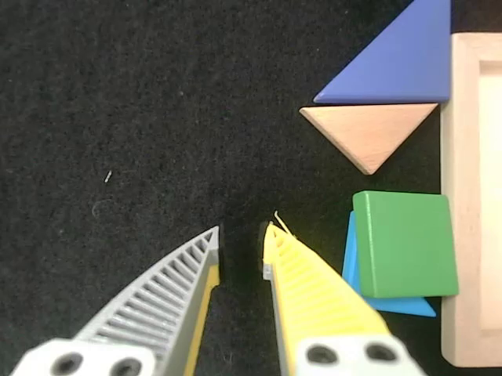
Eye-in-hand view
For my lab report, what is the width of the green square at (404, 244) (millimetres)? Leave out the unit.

34

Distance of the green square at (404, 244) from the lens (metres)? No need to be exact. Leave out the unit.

0.12

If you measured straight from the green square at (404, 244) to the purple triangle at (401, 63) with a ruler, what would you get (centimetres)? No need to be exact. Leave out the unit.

6

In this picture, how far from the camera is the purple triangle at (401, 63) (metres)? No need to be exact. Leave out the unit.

0.13

